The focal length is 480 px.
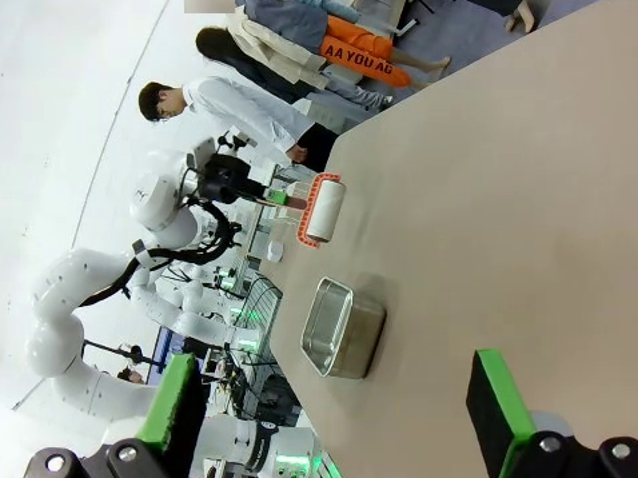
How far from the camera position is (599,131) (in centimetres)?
35.3

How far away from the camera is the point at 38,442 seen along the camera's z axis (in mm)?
3453

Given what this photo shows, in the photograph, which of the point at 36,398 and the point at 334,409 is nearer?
the point at 334,409

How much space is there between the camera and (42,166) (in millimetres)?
3779

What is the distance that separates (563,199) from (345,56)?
8.988ft

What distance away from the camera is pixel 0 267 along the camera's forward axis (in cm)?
376.9

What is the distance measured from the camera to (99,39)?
12.389 feet

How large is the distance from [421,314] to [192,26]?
4183 mm

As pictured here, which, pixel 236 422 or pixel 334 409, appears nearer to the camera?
pixel 334 409

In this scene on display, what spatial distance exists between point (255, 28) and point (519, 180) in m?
2.559

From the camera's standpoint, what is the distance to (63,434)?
12.297ft

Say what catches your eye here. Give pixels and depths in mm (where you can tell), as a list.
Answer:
- pan (341,327)
- table (558,174): 392 mm

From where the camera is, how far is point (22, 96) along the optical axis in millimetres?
3637

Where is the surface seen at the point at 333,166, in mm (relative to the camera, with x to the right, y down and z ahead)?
(35, -186, 1231)

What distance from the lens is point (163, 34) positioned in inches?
154.88

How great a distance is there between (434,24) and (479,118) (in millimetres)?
3403

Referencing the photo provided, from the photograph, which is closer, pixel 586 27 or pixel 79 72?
pixel 586 27

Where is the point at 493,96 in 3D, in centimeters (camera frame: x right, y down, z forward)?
(21.1, -17.4, 54.7)
